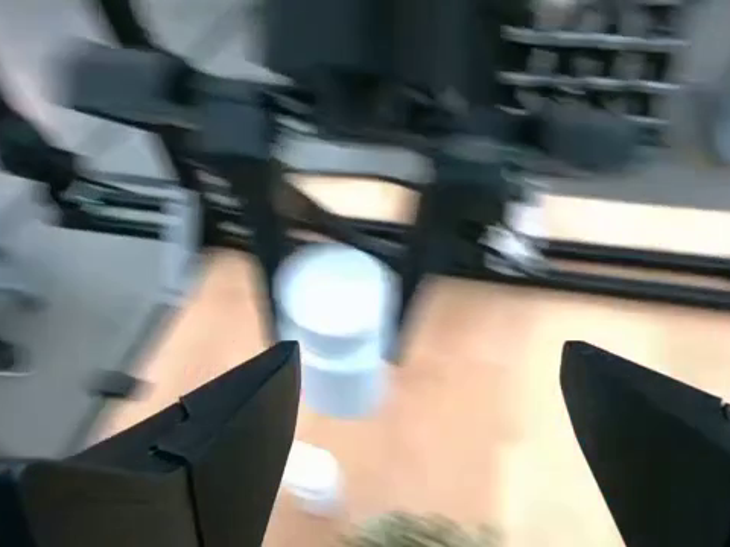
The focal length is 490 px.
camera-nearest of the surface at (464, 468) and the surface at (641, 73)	the surface at (464, 468)
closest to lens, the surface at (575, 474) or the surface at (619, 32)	the surface at (575, 474)
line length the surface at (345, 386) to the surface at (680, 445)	4.8 in
